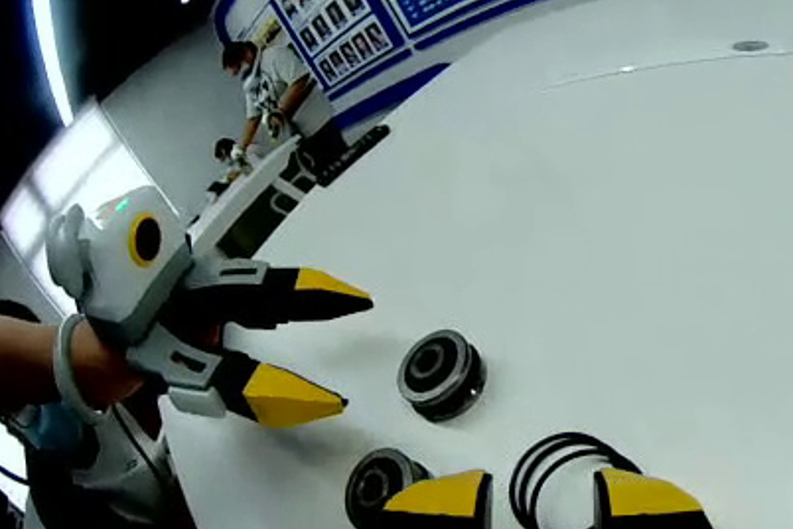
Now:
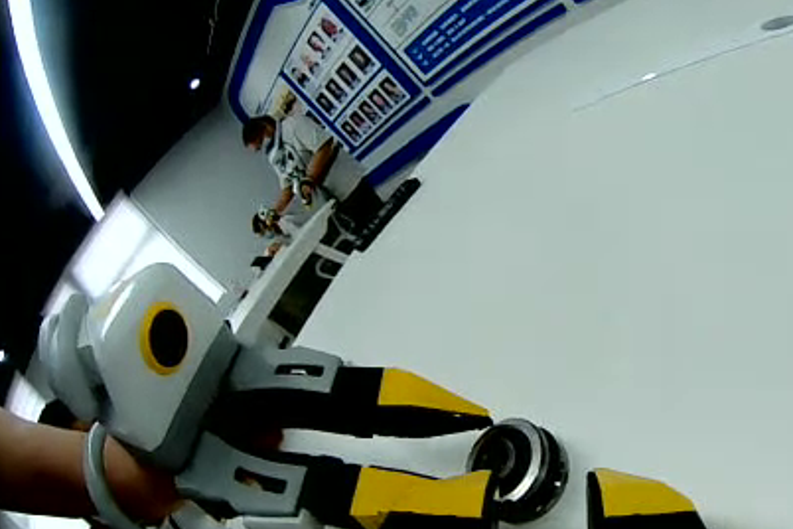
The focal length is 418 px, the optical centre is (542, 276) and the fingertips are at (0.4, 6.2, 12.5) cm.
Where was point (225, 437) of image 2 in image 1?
[171, 329]
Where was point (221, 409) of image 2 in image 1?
[173, 305]
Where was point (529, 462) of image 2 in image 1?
[452, 368]
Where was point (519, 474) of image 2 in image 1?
[440, 377]
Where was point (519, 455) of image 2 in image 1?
[444, 360]
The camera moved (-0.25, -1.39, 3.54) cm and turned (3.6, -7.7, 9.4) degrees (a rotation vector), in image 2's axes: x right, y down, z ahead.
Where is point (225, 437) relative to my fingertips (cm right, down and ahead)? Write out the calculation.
Match in image 1: (171, 329)
Lens distortion: too large to triangulate
Estimated depth ≈ 13.7 cm
Right of the camera ≈ -14.2 cm
Down from the camera ≈ 7.2 cm
From the fingertips = (right, down, depth) − fingertips = (-14.2, 7.2, 13.7) − (0.4, 6.2, 12.5) = (-14.6, 1.0, 1.2) cm
Between the fingers? no
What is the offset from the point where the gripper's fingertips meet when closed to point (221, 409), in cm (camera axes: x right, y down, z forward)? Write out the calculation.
Match in image 1: (173, 305)
Lens distortion: too large to triangulate
Estimated depth ≈ 13.8 cm
Right of the camera ≈ -14.2 cm
Down from the camera ≈ 5.9 cm
From the fingertips = (right, down, depth) − fingertips = (-14.2, 5.9, 13.8) − (0.4, 6.2, 12.5) = (-14.6, -0.3, 1.3) cm
Between the fingers? no
